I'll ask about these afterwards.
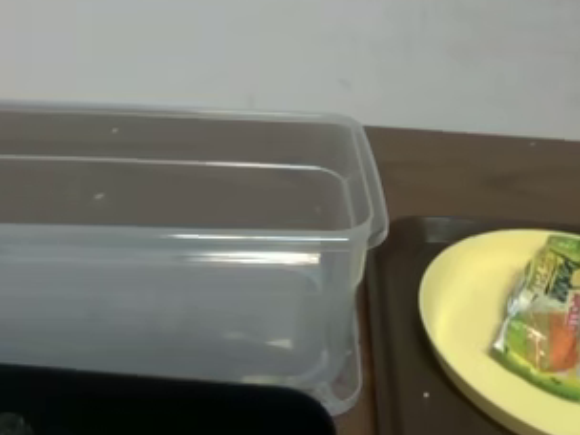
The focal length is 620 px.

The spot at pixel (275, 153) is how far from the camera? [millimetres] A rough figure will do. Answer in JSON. {"result_mm": 371}
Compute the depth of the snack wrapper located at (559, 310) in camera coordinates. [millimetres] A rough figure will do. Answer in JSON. {"result_mm": 361}
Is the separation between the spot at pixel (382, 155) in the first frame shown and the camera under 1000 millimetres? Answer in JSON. {"result": true}
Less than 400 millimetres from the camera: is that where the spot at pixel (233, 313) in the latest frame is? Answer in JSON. {"result": true}
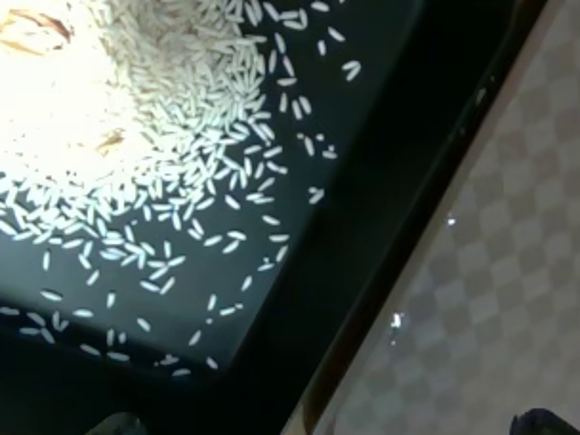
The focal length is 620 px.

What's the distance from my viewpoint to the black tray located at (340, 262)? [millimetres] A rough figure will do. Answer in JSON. {"result_mm": 206}
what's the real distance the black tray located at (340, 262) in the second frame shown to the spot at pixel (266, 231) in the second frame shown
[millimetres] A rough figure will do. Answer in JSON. {"result_mm": 29}
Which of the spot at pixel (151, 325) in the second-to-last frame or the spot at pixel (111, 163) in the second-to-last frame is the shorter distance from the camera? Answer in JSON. {"result": "spot at pixel (151, 325) in the second-to-last frame"}
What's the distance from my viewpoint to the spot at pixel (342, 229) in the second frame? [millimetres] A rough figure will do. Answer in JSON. {"result_mm": 210}
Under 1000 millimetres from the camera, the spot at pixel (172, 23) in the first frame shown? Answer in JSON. {"result": true}
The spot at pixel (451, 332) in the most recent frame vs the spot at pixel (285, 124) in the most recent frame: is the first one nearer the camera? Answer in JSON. {"result": false}
